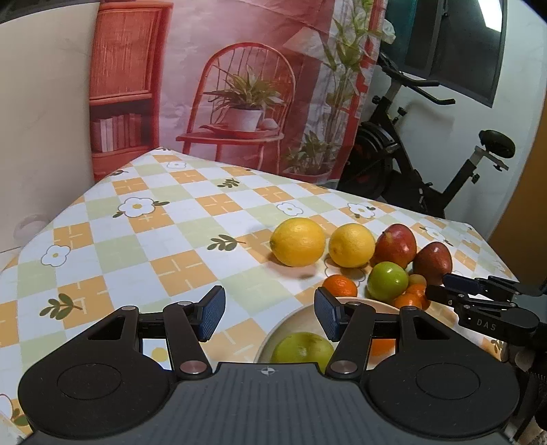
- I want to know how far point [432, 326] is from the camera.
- About 74 mm
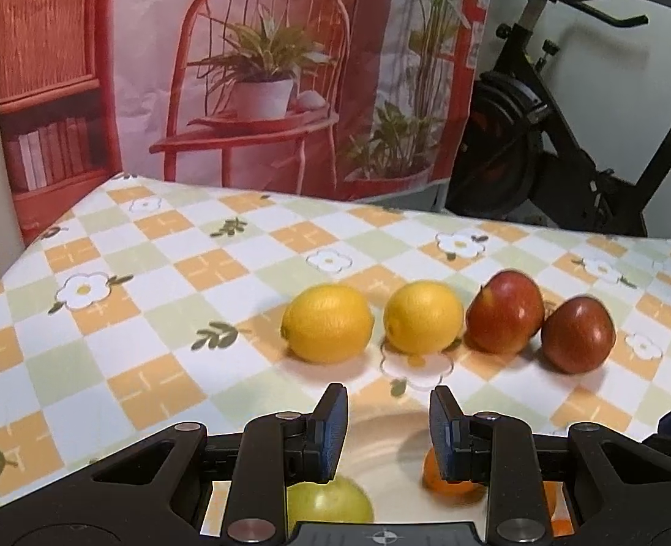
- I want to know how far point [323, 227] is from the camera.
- About 504 mm
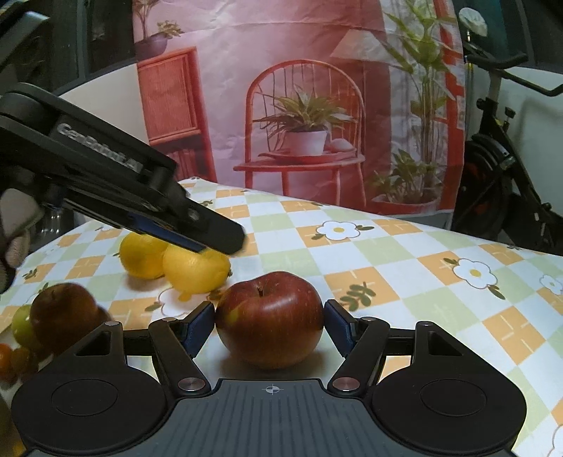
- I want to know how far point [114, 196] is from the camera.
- About 87 mm
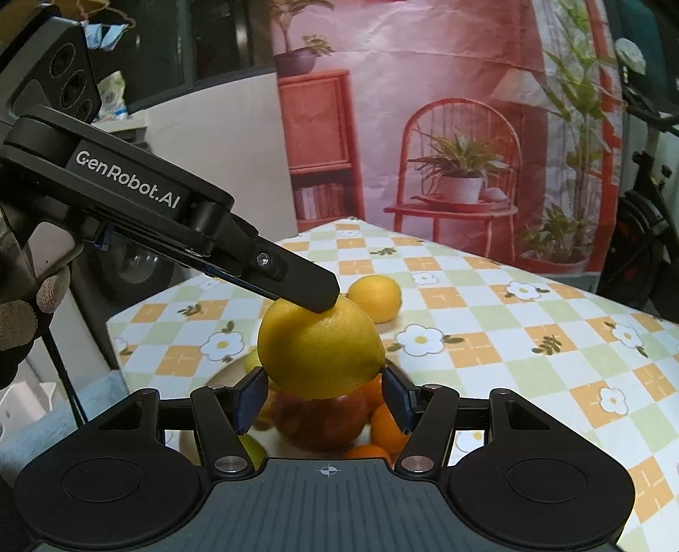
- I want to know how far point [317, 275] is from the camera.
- About 129 mm
